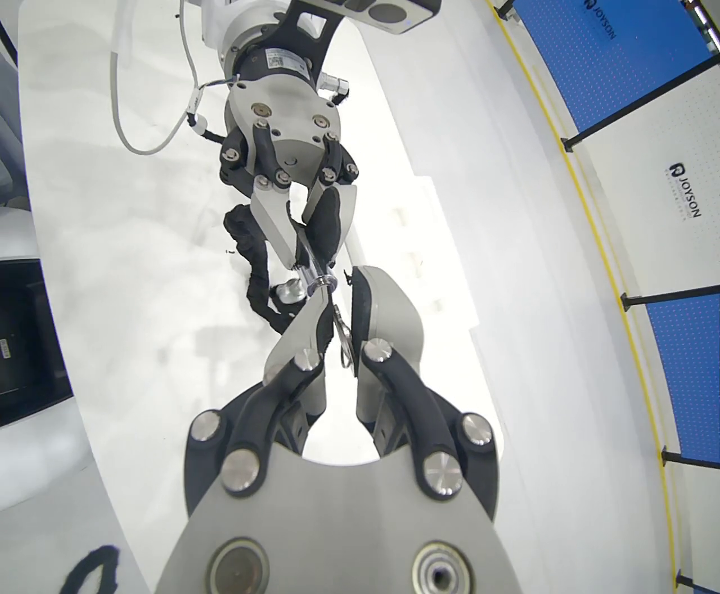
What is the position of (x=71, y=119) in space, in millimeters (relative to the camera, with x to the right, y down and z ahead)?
(-364, -217, 317)

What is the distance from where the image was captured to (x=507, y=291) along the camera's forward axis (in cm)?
150.8

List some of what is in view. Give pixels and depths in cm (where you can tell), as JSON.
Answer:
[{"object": "lock", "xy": [311, 271], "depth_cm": 15.8}, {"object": "key", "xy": [341, 332]}]

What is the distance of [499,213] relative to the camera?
159.2 centimetres

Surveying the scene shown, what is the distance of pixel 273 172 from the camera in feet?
0.51

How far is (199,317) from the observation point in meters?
0.35

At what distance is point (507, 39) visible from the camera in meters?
2.09

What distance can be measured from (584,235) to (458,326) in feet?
7.74

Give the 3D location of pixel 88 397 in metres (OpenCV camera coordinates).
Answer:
(-0.297, 0.128, 0.286)

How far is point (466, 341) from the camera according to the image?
0.53 meters

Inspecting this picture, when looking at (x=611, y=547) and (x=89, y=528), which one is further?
(x=611, y=547)

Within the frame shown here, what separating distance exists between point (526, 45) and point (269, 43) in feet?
10.27

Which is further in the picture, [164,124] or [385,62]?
[385,62]

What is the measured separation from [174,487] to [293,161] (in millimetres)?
388

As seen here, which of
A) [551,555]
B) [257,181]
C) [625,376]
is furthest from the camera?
[625,376]

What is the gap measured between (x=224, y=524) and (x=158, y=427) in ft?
1.15

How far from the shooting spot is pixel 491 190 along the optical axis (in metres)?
1.59

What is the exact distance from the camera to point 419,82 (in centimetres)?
147.0
